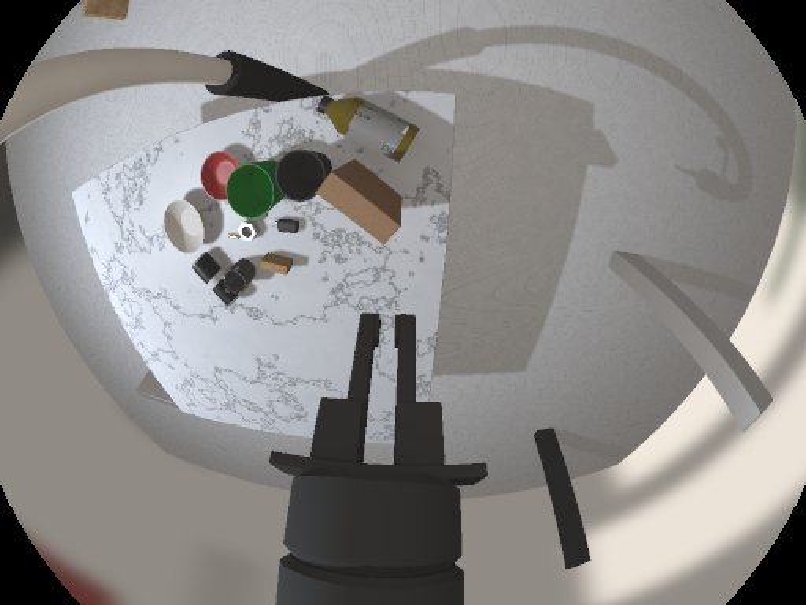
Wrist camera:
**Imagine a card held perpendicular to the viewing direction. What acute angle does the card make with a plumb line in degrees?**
55

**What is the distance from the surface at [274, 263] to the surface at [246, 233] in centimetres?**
9

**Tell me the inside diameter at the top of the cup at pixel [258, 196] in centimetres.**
9

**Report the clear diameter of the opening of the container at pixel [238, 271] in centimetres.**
5

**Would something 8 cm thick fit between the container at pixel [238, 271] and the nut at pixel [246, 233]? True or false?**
false

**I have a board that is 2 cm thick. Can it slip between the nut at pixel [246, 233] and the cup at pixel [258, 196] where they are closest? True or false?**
true

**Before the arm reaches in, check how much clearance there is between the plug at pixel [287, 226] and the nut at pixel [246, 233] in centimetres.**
3

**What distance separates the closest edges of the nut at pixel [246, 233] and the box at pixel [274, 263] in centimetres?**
4

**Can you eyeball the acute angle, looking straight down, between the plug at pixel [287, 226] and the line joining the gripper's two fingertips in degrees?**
9

